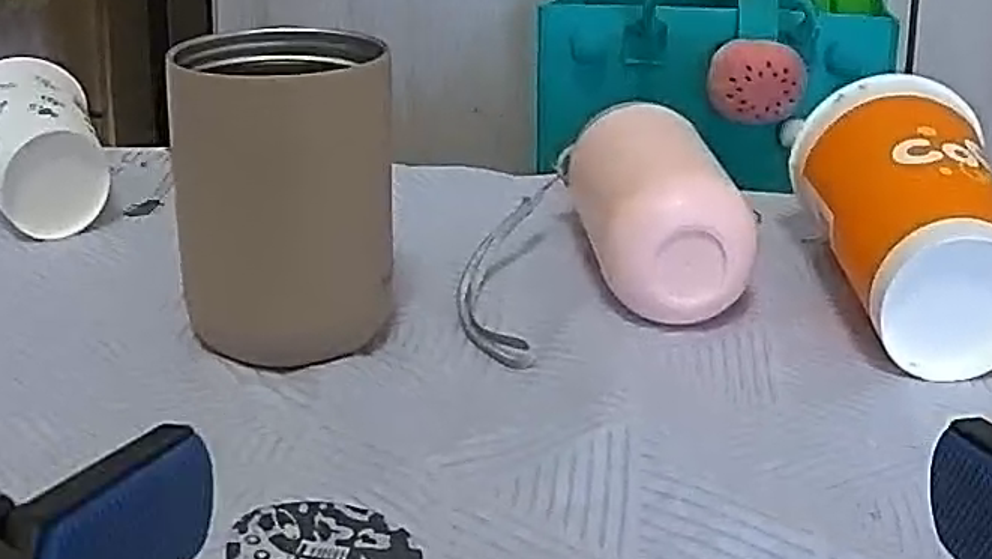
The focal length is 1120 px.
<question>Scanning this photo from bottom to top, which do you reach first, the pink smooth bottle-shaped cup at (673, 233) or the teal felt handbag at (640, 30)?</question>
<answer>the pink smooth bottle-shaped cup</answer>
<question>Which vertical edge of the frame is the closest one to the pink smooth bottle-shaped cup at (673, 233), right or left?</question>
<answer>right</answer>
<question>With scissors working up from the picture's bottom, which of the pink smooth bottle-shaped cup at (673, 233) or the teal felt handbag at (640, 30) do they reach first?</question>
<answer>the pink smooth bottle-shaped cup</answer>
